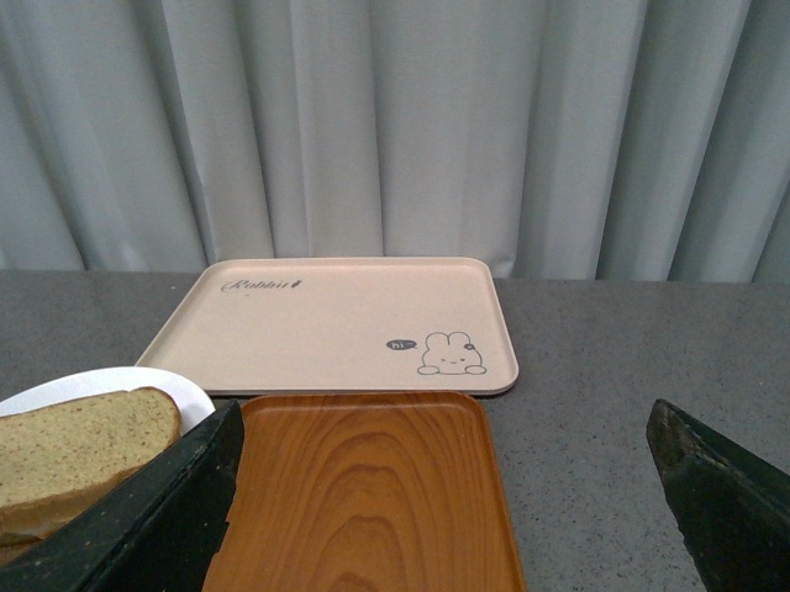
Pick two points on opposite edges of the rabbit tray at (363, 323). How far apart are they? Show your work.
True size ≈ 38.1 cm
Edges: (162, 328), (505, 326)
Apparent size = sqrt((505 - 162)^2 + (328 - 326)^2) = 343 px
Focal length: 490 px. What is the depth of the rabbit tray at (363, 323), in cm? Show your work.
Depth = focal length * true size / apparent size = 490 * 38.1 / 343 = 54.4 cm
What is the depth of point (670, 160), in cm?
58.8
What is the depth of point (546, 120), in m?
0.575
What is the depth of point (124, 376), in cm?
44.1
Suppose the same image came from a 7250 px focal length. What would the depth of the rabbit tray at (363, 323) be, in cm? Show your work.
Depth = focal length * true size / apparent size = 7250 * 38.1 / 343 = 805.3 cm
